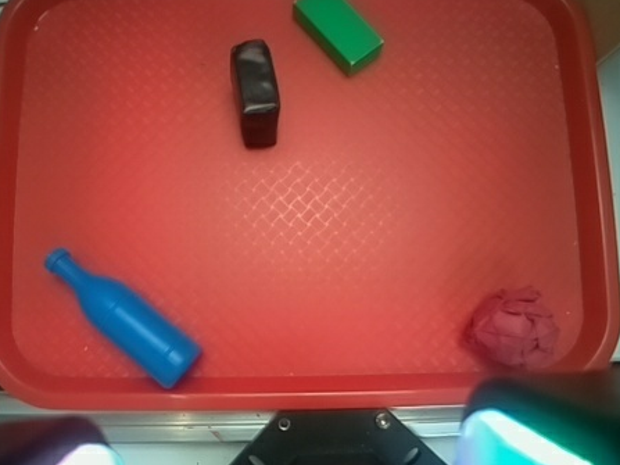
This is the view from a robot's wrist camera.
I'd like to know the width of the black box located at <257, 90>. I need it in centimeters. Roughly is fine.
2 centimeters.

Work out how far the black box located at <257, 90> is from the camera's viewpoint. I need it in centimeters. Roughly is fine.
26 centimeters.

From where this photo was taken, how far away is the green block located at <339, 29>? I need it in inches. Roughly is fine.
12 inches.

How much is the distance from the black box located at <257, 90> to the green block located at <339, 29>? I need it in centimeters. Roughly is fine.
9 centimeters.

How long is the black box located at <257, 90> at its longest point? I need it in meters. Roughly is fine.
0.06 meters.

